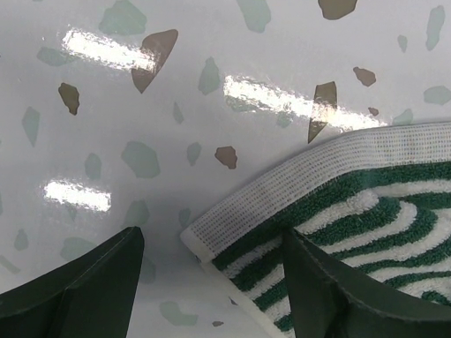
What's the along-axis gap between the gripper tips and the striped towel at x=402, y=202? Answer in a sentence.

The remaining forward travel before the fingers are even with the striped towel at x=402, y=202 is 1.6 cm.

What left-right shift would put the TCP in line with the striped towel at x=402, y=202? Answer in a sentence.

Compared with the fingertips, the striped towel at x=402, y=202 sits off to the side by 8.8 cm to the right.

